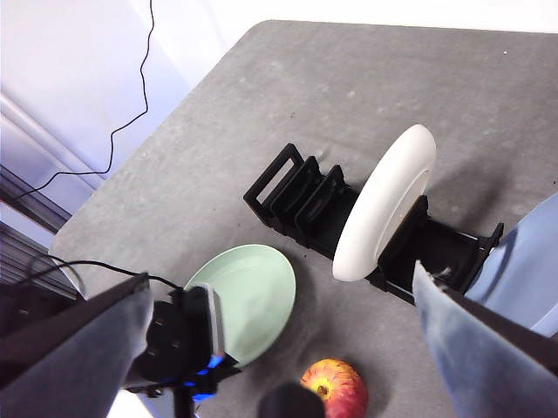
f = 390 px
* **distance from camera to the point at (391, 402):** 0.44m
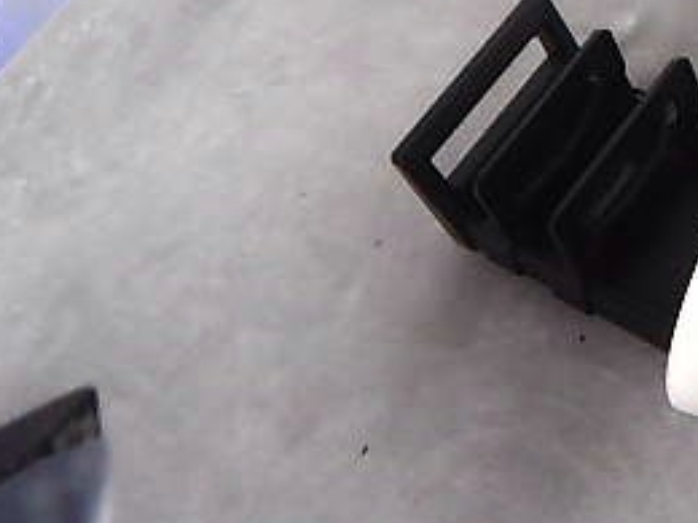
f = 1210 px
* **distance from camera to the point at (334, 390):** 0.64m
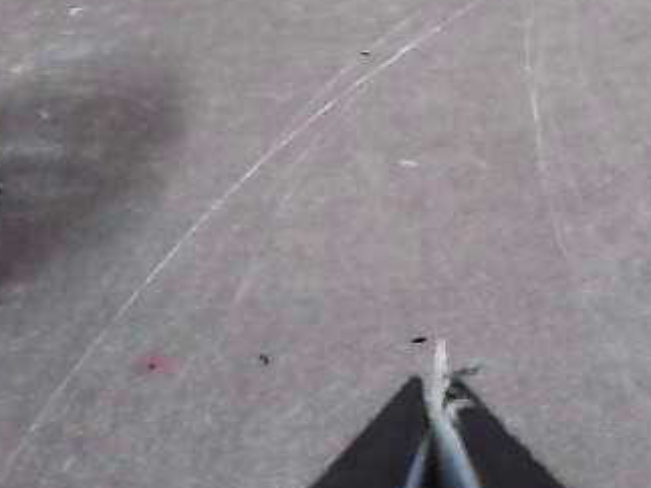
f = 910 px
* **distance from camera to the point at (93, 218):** 0.39m
